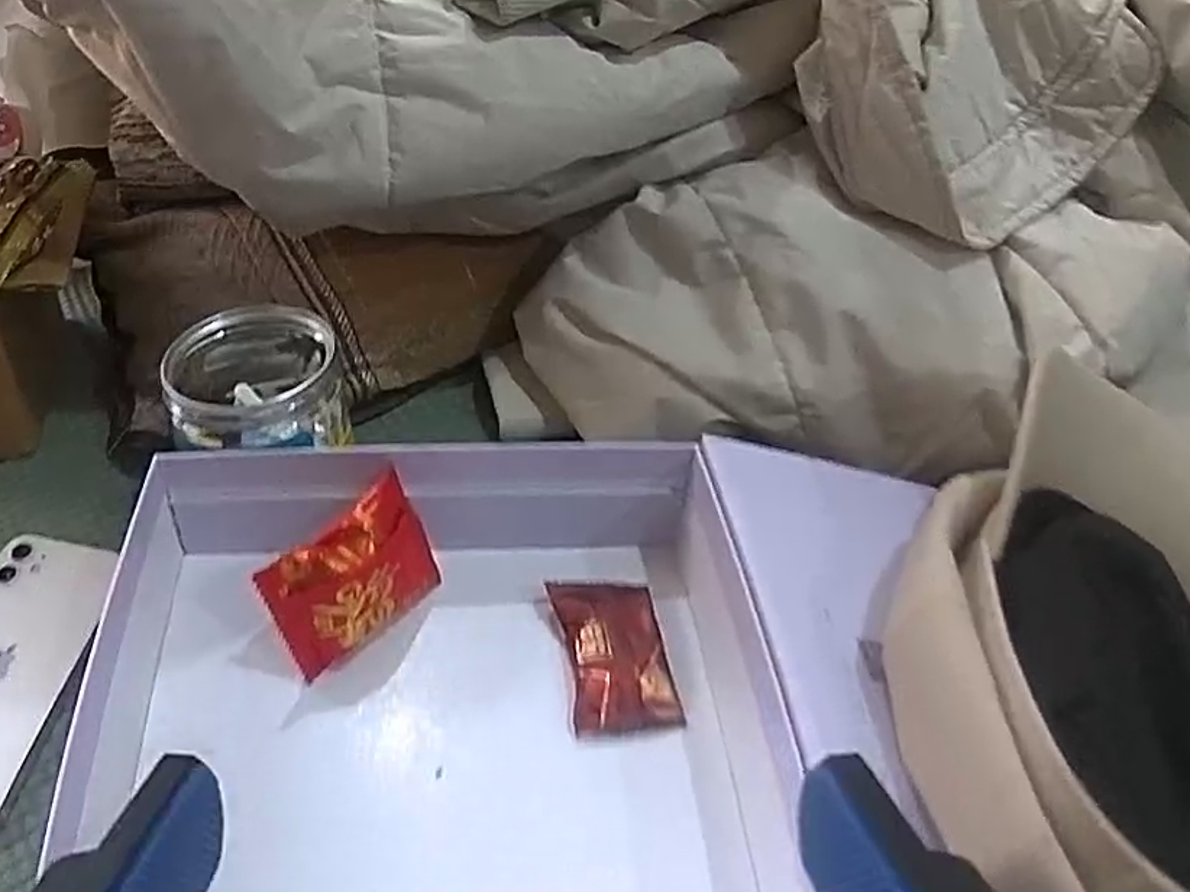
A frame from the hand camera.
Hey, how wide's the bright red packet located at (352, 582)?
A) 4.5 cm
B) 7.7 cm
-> A
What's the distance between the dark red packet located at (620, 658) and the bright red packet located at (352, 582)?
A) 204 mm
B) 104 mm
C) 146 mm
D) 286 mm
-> B
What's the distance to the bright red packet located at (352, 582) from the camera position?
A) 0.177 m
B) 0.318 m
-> B
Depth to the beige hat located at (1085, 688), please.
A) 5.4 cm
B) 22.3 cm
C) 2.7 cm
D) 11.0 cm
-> B
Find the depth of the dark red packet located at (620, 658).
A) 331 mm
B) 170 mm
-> A
